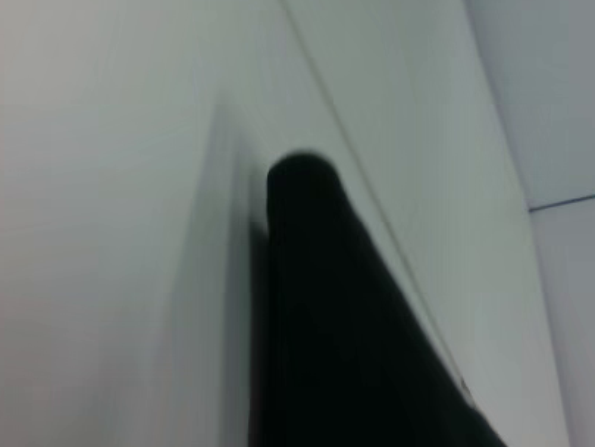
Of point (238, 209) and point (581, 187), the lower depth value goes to point (238, 209).
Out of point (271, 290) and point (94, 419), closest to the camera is point (94, 419).
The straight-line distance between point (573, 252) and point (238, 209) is 34 in.
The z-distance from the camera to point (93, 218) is 7 in.
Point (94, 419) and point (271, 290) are 4 in apart.
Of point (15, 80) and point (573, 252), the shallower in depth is point (15, 80).
